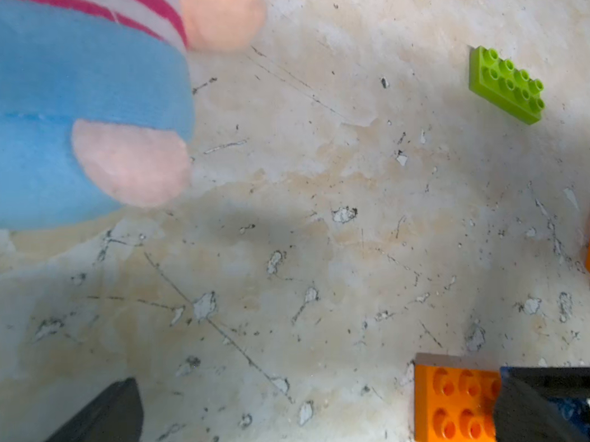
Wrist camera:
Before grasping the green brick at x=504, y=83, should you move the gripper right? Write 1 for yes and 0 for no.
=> 1
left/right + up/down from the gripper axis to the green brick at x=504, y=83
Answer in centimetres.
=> right: 12.8 centimetres and up: 3.0 centimetres
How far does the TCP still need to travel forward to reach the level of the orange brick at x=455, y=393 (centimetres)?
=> 5.4 centimetres
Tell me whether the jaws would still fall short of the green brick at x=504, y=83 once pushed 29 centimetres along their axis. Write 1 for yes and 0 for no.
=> 0
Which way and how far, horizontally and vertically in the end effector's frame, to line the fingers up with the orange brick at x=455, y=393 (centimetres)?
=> right: 6.3 centimetres and down: 7.3 centimetres
